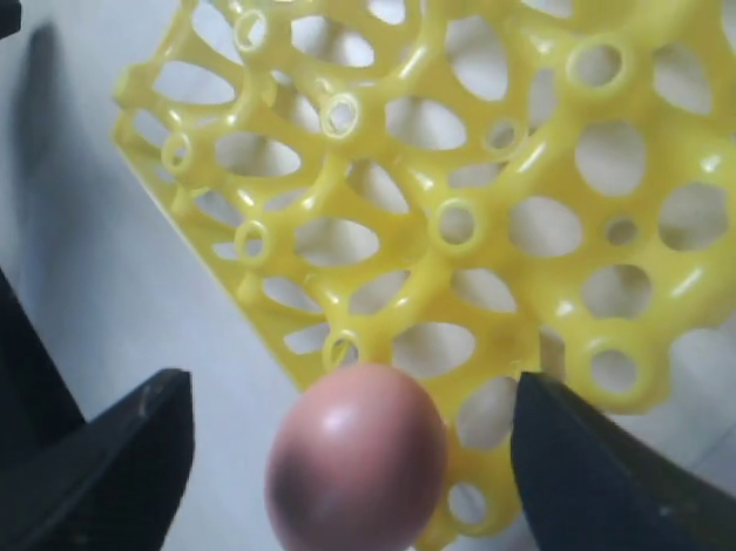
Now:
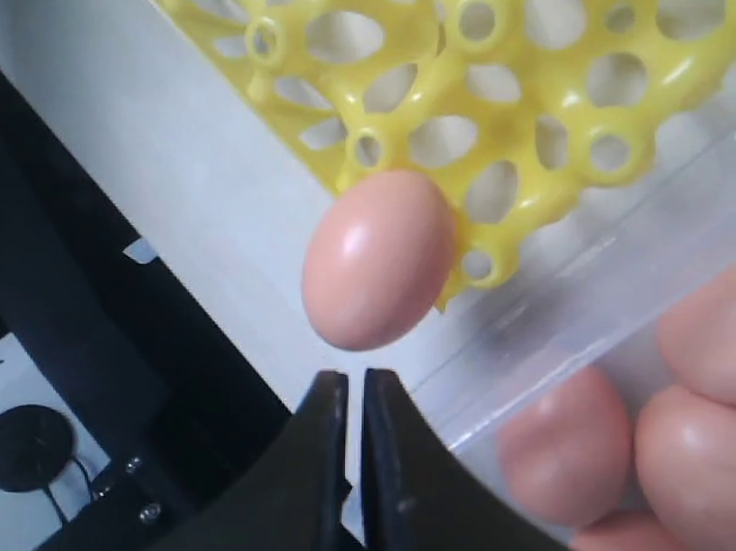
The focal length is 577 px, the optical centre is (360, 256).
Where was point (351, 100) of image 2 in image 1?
[335, 301]
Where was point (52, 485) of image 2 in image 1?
out of view
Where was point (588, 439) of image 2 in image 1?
out of view
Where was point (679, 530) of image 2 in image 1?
out of view
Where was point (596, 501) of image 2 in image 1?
out of view
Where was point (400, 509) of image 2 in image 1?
on the gripper
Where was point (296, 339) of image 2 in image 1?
out of view
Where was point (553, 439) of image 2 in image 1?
out of view
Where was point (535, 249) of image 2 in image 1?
hidden
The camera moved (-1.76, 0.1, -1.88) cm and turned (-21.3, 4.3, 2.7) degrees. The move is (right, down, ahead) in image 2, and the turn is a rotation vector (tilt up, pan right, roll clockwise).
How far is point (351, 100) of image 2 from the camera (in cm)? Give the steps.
In image 1: (335, 301)
Lens distortion: small
Corrected for the turn = (335, 301) rotated by (21.3, -4.3, -2.7) degrees = (286, 83)
Parallax in x = 286 - 351 = -65 px
Pixels from centre = 286 - 360 = -74 px
Depth = (focal length · move right - pixels from centre · move ahead) / parallax = (577 · (-1.76) - (-74) · (-1.88)) / (-65) = (-1015.52 - 139.12) / (-65) = -1154.64 / (-65) = 17.8 cm
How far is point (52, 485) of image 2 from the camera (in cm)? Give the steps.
In image 1: out of view, so can't triangulate
Estimated depth ≈ 49.9 cm
